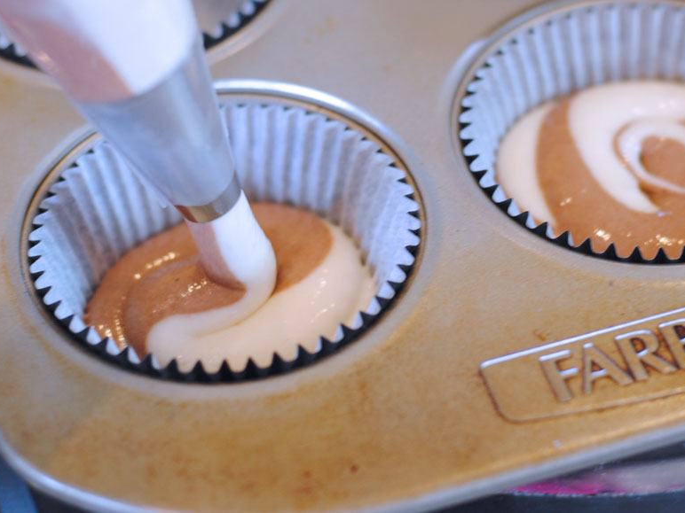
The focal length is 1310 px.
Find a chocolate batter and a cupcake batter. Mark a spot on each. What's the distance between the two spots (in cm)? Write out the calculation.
Chocolate batter: at (185, 279), depth ≈ 23.6 cm
Cupcake batter: at (646, 167), depth ≈ 25.7 cm
Difference in the image plane ≈ 8.9 cm
Depth difference = 25.7 − 23.6 = 2.1 cm
Distance = √(difference in the image plane² + depth difference²) = √(8.9² + 2.1²) = 9.1 cm
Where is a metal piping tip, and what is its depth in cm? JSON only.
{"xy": [213, 205], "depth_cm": 20.1}
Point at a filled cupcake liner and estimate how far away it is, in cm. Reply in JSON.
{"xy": [265, 174], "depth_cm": 25.8}
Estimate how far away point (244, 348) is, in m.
0.23
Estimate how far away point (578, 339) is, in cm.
21.2
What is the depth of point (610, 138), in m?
0.26
